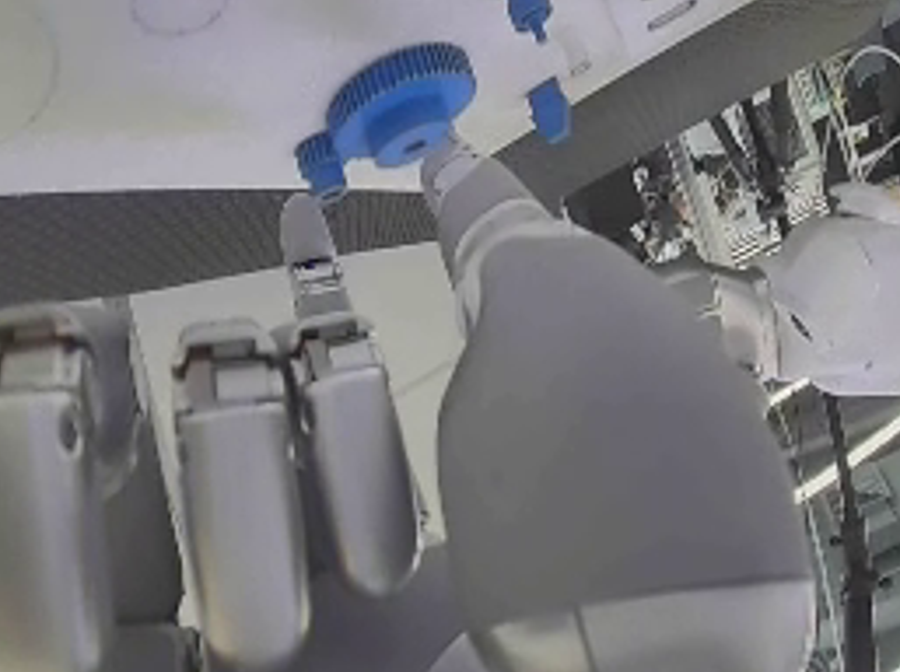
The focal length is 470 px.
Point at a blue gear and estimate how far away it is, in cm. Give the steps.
Position in the image: (407, 103)
Endpoints: (344, 159), (456, 47)
Size in the image = √((456 − 344)² + (159 − 47)²) = 158 px
True size ≈ 5.8 cm
Depth = focal length × true size ÷ size in the image = 470 × 5.8 ÷ 158 = 17.3 cm
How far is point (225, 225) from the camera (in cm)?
25.1
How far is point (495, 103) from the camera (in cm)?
24.8
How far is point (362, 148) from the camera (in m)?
0.189
